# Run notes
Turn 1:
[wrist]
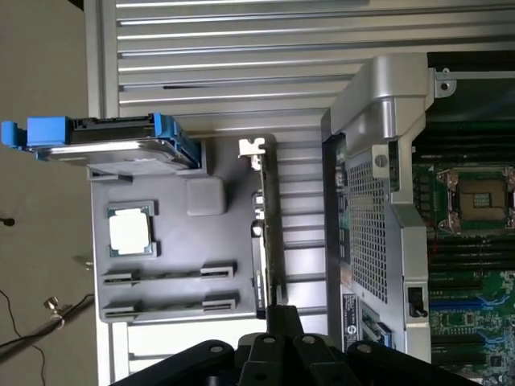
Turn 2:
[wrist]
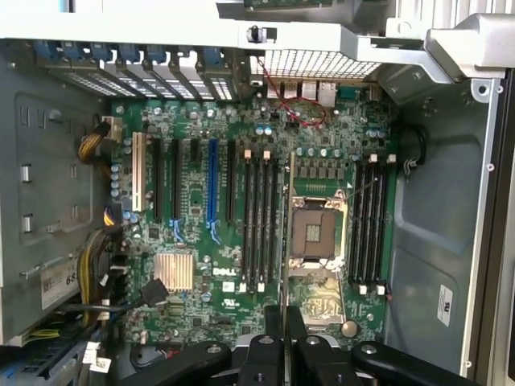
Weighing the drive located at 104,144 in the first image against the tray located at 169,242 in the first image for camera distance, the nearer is the drive.
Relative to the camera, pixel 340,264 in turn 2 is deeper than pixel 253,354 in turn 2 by 274 mm.
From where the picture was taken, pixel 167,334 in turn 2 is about 374 mm away.
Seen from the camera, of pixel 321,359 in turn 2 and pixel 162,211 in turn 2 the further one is pixel 162,211 in turn 2.
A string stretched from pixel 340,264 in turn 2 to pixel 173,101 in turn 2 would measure 264 mm.
